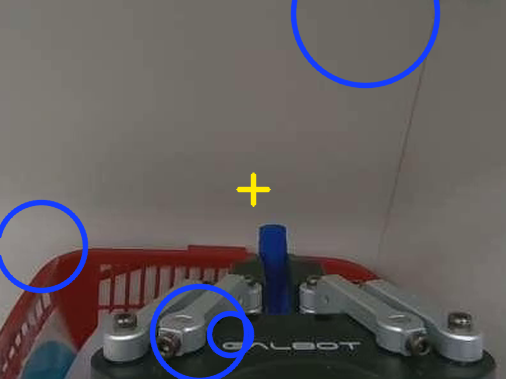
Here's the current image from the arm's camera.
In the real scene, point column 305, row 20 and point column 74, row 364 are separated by 28.5 centimeters, point to point.
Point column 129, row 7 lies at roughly 31.5 centimeters from the camera.
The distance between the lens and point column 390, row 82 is 35.3 centimeters.
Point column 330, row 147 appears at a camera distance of 36.9 centimeters.
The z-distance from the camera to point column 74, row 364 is 35.5 centimeters.
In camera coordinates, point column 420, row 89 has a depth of 35.3 centimeters.
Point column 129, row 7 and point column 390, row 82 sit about 18.6 centimeters from each other.
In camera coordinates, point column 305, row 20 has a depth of 32.9 centimeters.
